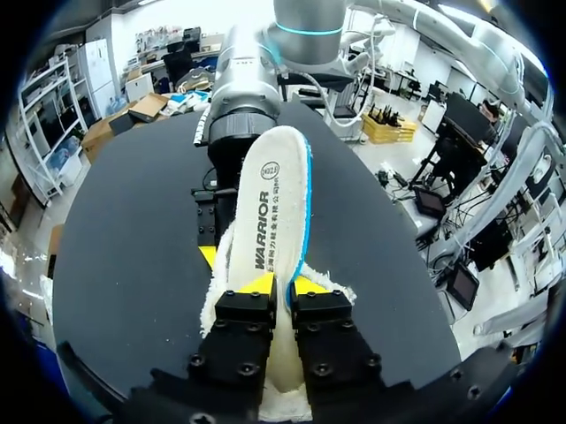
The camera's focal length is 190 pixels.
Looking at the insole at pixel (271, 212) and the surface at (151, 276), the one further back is the surface at (151, 276).
